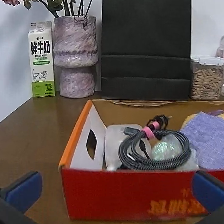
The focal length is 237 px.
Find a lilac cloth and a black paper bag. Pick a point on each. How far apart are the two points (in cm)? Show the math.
Lilac cloth: pixel (220, 146), depth ~ 29.7 cm
Black paper bag: pixel (146, 42), depth ~ 63.5 cm
Offset in the image plane ~ 25.1 cm
Depth offset = 63.5 - 29.7 = 33.8 cm
Distance = sqrt(offset in the image plane**2 + depth offset**2) = sqrt(25.1**2 + 33.8**2) = 42.1 cm
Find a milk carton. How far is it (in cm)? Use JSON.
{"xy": [41, 60], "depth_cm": 67.8}
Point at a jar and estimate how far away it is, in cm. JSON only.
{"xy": [206, 80], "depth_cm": 66.1}
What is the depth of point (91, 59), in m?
0.666
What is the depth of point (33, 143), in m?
0.422
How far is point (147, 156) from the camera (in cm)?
28.7
